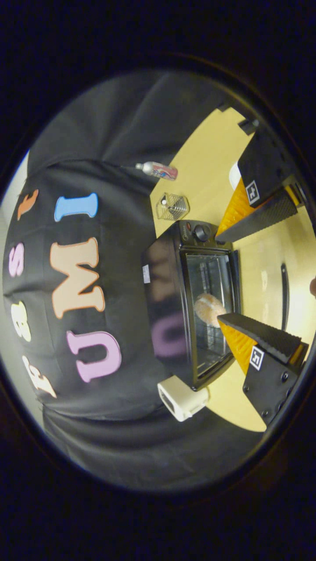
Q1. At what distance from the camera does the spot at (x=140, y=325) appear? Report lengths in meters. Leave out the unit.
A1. 0.691

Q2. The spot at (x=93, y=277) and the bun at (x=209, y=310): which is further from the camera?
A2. spot at (x=93, y=277)

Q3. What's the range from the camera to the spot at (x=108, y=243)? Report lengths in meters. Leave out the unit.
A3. 0.636

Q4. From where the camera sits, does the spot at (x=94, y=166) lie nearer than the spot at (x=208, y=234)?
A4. No.

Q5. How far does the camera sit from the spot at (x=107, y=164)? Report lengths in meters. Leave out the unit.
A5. 0.661

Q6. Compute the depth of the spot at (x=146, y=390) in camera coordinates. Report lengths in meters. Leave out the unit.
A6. 0.652

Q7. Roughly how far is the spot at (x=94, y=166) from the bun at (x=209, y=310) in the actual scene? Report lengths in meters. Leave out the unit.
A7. 1.047

